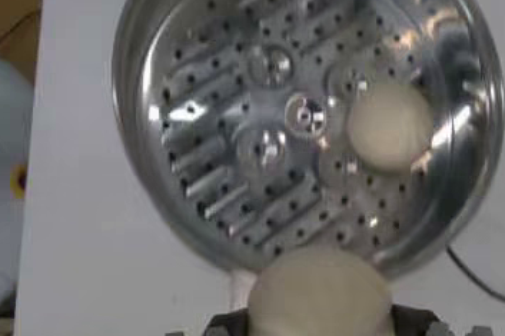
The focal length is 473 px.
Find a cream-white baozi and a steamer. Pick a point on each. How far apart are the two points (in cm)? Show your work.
Cream-white baozi: pixel (317, 302), depth ≈ 22.2 cm
Steamer: pixel (309, 104), depth ≈ 41.6 cm
Gap in the image plane ≈ 13.9 cm
Depth gap = 41.6 - 22.2 = 19.4 cm
Straight-line distance = √(gap in the image plane² + depth gap²) = √(13.9² + 19.4²) = 23.9 cm
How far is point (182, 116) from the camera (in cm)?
39.4
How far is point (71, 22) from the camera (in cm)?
52.8
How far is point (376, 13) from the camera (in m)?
0.439
